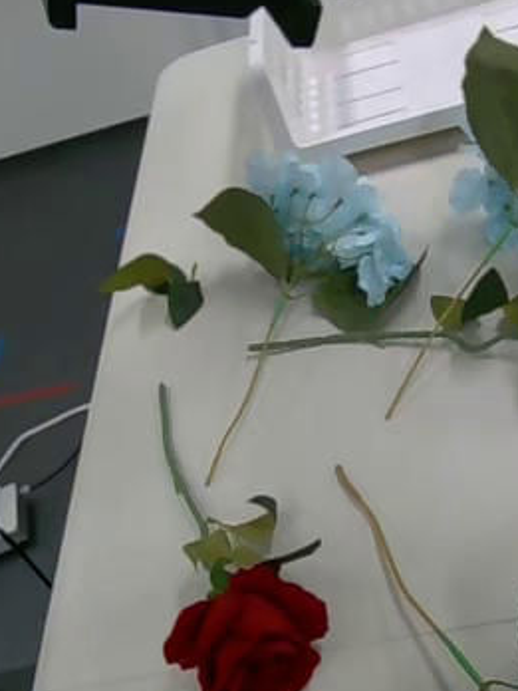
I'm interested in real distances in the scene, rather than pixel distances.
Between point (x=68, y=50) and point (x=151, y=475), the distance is 242cm.
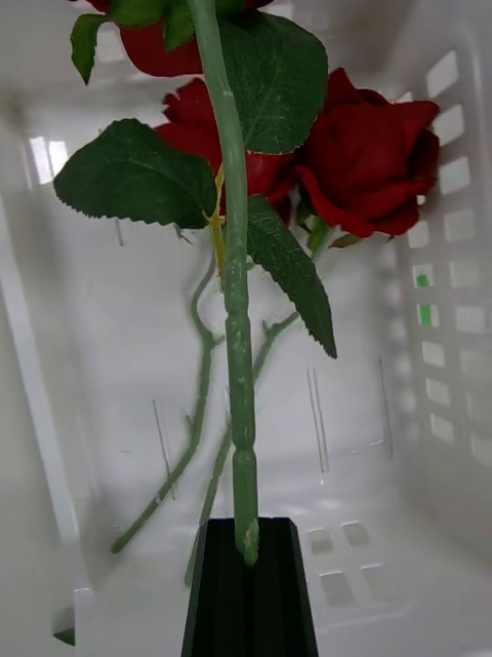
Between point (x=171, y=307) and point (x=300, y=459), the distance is 14cm.
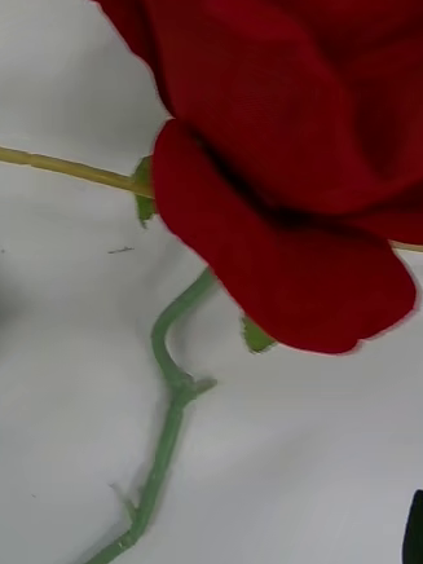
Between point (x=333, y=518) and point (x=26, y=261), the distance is 14cm.
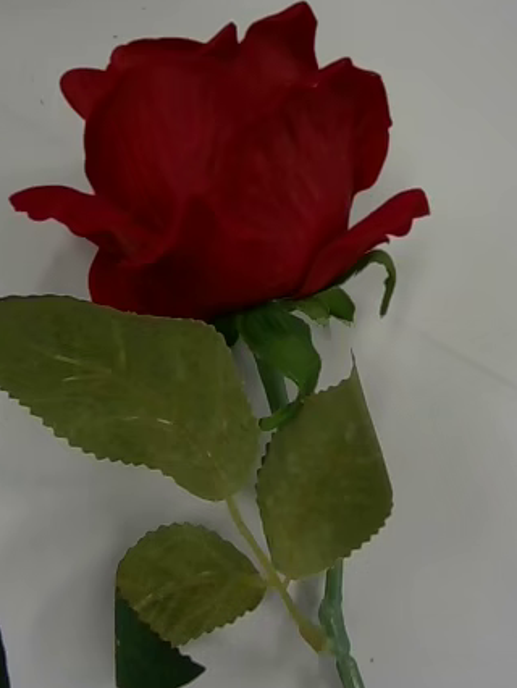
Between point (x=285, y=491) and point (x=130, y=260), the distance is 6cm.
